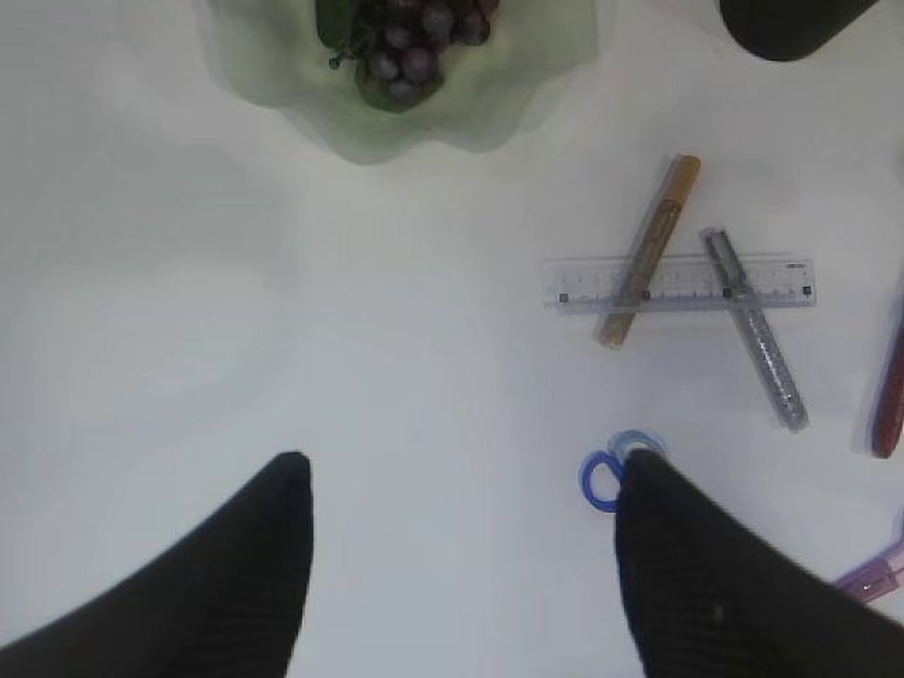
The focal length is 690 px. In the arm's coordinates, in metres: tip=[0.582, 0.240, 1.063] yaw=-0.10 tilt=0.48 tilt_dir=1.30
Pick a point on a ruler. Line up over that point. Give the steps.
Ruler: pixel (579, 286)
Going straight down, the gripper lands at: (413, 418)
Error right in the image ~ 0.101 m
Error up in the image ~ 0.083 m
Image right, in the arm's axes = (cos(yaw), sin(yaw)) = (cos(-0.10), sin(-0.10)) = (0.995, -0.100)
Image up, in the arm's axes = (-sin(yaw), cos(yaw)) = (0.100, 0.995)
Move = error right * image right + error up * image up = 0.101 * (0.995, -0.100) + 0.083 * (0.100, 0.995) = (0.109, 0.072) m
Goal = tip + move = (0.582, 0.240) + (0.109, 0.072) = (0.691, 0.312) m
Distance to move = sqrt(0.109**2 + 0.072**2) = 0.131 m
Lined up already (within 0.02 m)? 0.131 >= 0.02, so no
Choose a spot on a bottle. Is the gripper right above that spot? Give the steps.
Bottle: pixel (777, 28)
Going straight down, the gripper lands at: (413, 418)
Error right in the image ~ 0.219 m
Error up in the image ~ 0.240 m
Image right, in the arm's axes = (cos(yaw), sin(yaw)) = (cos(-0.10), sin(-0.10)) = (0.995, -0.100)
Image up, in the arm's axes = (-sin(yaw), cos(yaw)) = (0.100, 0.995)
Move = error right * image right + error up * image up = 0.219 * (0.995, -0.100) + 0.240 * (0.100, 0.995) = (0.242, 0.217) m
Goal = tip + move = (0.582, 0.240) + (0.242, 0.217) = (0.824, 0.457) m
Distance to move = sqrt(0.242**2 + 0.217**2) = 0.325 m
Lined up (within 0.02 m)? 0.325 >= 0.02, so no
